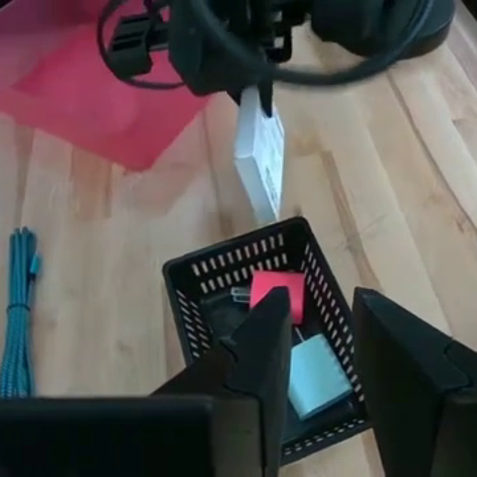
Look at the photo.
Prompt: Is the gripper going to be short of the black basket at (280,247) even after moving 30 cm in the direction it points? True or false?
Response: False

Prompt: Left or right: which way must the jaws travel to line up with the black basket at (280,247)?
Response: Left

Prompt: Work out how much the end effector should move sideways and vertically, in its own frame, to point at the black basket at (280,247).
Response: 1.7 cm left and 7.4 cm down

